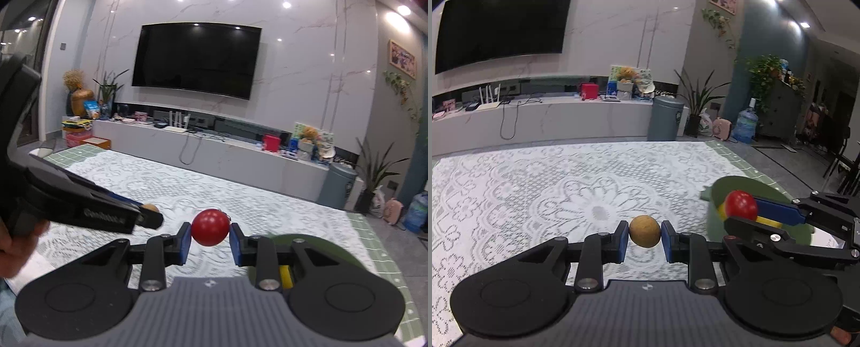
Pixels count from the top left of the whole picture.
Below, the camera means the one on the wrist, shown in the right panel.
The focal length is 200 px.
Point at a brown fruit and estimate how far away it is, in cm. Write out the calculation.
Pixel: (645, 231)
Edge pixels: (644, 214), (644, 248)
Size in the image = 248 - 214 = 34 px
Physical size: about 2.7 cm
Depth = focal length * physical size / size in the image = 200 * 2.7 / 34 = 15.9 cm
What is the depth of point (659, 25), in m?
1.480
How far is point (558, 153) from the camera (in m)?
0.476
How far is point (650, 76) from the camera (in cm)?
171.3
